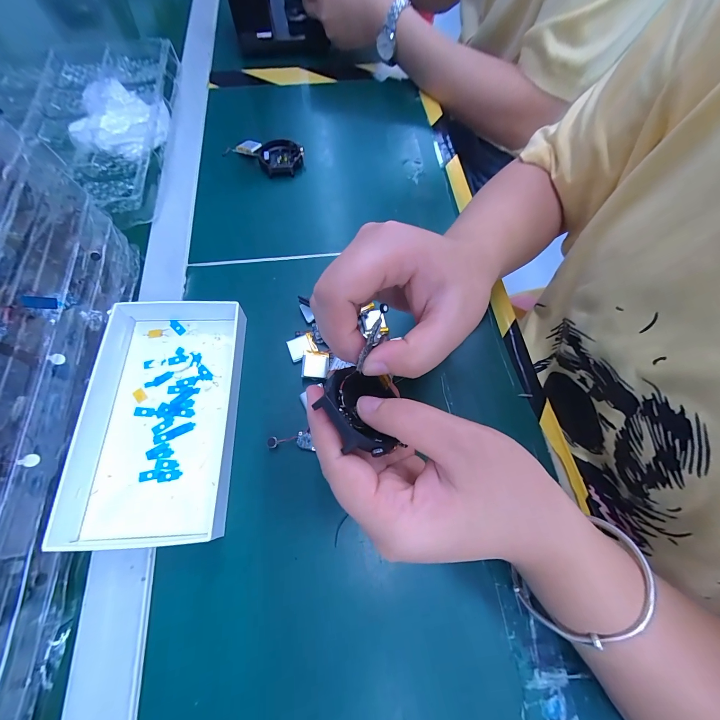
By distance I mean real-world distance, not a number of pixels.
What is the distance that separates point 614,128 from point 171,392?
0.377 metres

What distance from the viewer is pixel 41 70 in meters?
0.410

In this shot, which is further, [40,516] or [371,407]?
[40,516]

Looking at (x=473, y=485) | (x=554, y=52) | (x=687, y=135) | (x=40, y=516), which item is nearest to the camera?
(x=473, y=485)

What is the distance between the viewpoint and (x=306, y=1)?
0.418m

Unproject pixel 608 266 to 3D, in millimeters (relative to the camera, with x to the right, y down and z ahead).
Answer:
(174, -65, 223)

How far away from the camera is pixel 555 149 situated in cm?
26.2

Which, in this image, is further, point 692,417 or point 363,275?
point 692,417

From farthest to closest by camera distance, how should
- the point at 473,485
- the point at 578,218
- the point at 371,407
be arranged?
1. the point at 578,218
2. the point at 371,407
3. the point at 473,485

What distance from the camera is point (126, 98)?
0.392 metres

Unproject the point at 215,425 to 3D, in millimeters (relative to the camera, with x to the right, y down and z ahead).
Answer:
(-111, 50, 245)

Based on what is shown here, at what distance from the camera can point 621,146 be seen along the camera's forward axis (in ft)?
0.711

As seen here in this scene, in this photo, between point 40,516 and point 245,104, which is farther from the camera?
point 245,104

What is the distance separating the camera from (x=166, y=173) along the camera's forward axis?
0.348 m

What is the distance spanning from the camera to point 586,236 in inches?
9.64

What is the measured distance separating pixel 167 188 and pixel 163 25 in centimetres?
79.1

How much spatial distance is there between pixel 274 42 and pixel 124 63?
0.197m

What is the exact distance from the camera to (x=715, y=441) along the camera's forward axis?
0.170 m

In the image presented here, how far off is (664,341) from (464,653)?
0.760ft

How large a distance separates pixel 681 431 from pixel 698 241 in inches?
4.27

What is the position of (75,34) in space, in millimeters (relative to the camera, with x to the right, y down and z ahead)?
(-794, -908, 888)

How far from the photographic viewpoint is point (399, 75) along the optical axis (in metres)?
0.439

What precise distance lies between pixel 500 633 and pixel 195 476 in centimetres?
22.8
